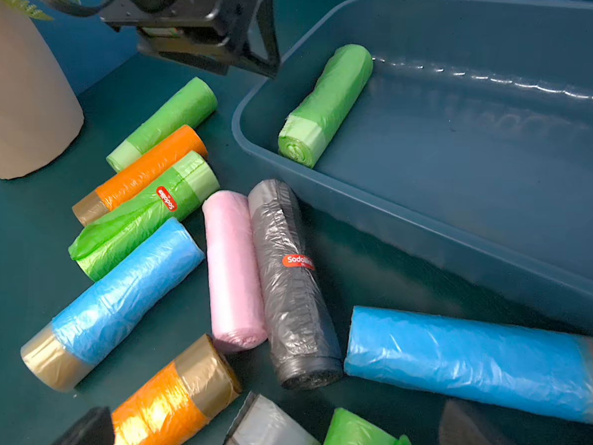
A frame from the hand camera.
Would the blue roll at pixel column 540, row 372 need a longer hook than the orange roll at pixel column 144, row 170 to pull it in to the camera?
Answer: no
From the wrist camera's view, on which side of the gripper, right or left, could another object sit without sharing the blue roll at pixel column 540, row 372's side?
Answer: left
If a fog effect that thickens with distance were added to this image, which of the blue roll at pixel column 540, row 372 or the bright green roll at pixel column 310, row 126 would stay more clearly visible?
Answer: the blue roll
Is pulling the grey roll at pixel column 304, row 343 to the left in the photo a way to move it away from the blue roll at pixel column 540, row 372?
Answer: yes
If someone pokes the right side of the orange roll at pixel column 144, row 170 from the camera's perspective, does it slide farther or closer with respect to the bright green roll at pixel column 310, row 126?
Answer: farther
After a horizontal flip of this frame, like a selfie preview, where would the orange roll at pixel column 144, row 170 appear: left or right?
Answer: right
